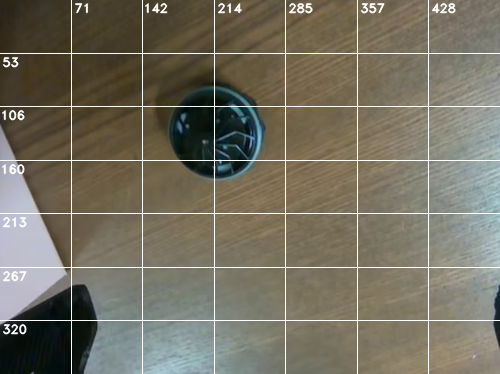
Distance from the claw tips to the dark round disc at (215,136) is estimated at 5.3 inches.
